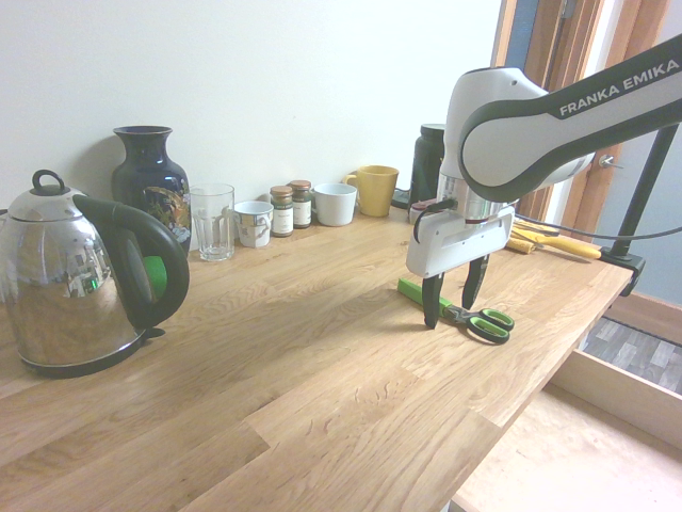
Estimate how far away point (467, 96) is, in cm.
49.5
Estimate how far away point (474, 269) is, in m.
0.64
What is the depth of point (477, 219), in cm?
55.6
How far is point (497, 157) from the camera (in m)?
0.39
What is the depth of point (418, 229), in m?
0.53
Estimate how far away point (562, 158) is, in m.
0.37
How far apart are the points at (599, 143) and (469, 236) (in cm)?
24.0
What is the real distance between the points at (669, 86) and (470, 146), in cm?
15.7
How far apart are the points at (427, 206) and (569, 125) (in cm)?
19.3
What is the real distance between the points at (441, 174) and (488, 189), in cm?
14.3
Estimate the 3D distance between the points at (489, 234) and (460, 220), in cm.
8.3
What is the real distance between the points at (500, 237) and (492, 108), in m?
0.27
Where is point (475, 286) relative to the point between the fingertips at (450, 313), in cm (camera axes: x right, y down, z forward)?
4.0, -4.2, -0.1
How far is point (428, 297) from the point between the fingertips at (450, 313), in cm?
7.1
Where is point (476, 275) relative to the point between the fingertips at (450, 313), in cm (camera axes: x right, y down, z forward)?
3.9, -5.9, -0.7
